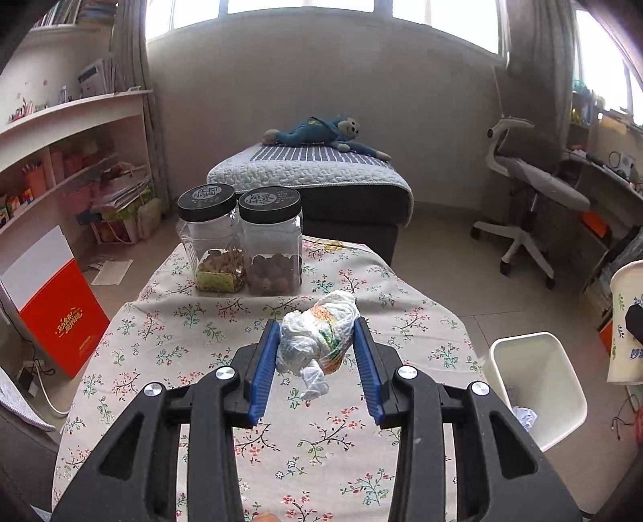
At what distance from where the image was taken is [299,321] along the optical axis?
11.4 centimetres

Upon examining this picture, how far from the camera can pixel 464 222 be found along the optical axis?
1308mm

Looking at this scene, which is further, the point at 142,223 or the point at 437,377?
the point at 142,223

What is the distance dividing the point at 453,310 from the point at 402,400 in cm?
80.9

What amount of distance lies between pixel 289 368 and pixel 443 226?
1.352m

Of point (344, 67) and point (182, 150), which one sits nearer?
point (344, 67)

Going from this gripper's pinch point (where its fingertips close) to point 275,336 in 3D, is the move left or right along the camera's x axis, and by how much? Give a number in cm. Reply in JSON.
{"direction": "left", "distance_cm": 1.8}

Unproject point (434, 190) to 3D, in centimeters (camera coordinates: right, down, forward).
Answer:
(65.7, -42.5, 123.4)

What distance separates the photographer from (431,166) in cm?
115.3

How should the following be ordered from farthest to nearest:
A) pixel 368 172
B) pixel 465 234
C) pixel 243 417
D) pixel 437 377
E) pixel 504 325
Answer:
pixel 465 234, pixel 504 325, pixel 368 172, pixel 437 377, pixel 243 417

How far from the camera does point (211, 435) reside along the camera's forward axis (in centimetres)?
5.0

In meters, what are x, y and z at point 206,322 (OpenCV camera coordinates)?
(-0.170, 0.087, 0.352)

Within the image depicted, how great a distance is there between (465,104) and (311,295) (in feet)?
4.251

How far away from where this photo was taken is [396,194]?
0.601 meters

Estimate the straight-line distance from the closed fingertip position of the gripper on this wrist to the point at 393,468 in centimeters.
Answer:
21.3

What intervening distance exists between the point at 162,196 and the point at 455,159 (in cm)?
160.8

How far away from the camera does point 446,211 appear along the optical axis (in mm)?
1289

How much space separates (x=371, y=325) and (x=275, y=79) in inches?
44.62

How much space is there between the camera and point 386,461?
7.93 inches

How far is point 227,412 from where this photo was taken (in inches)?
2.50

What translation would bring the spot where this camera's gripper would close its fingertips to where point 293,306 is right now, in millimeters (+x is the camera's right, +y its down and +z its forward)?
(-36, 26, 245)

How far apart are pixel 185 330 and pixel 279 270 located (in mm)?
177

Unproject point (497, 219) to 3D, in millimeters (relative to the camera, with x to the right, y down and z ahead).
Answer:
(1105, -282, 1204)

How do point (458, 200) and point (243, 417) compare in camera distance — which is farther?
point (458, 200)

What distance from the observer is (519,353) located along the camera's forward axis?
34.0 cm

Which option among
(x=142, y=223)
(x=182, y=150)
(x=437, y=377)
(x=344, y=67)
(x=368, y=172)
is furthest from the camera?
(x=182, y=150)

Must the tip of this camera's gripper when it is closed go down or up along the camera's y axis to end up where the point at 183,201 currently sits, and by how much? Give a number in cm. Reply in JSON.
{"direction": "up", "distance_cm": 13.0}
